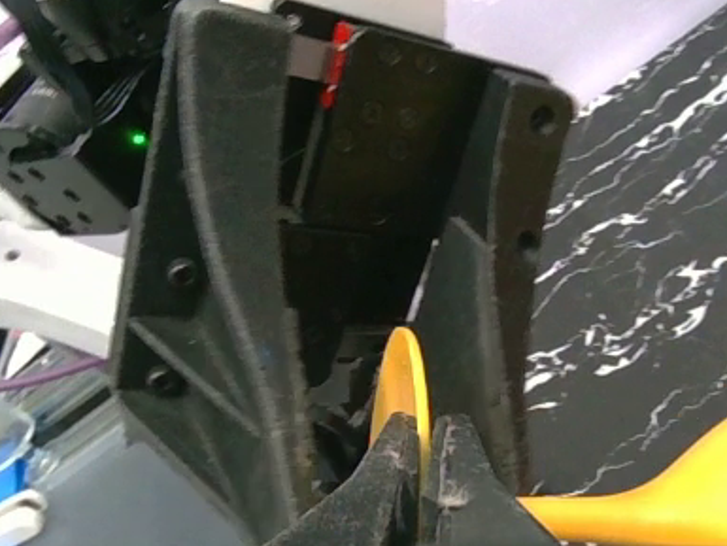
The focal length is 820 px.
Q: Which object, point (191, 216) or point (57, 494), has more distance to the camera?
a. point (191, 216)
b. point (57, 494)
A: b
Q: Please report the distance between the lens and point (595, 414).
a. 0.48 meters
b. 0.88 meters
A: a
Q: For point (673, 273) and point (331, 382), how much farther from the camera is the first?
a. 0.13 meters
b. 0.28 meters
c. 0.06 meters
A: b
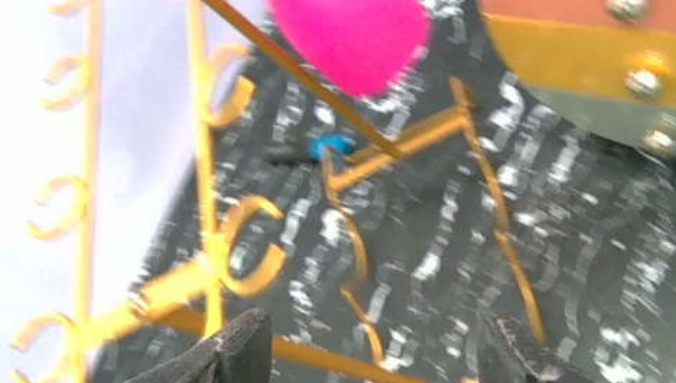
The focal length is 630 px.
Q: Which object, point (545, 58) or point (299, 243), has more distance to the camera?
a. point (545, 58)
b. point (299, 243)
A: b
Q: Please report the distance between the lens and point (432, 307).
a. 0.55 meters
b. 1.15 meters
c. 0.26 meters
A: a
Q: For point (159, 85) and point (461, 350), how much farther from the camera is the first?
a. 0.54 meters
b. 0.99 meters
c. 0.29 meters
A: c
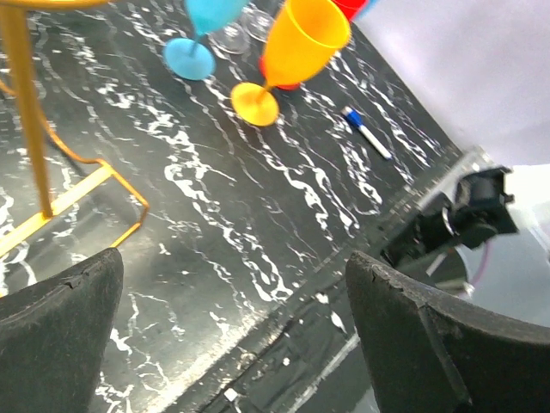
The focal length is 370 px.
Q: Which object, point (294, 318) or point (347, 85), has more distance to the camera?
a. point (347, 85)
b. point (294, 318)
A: a
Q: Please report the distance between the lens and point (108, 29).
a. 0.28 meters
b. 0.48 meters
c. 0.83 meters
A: b
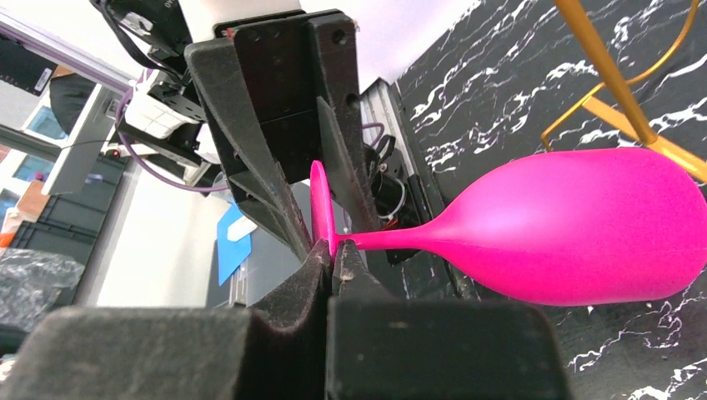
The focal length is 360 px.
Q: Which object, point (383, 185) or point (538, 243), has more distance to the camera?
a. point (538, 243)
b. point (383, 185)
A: b
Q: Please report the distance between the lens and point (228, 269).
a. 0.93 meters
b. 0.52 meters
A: a
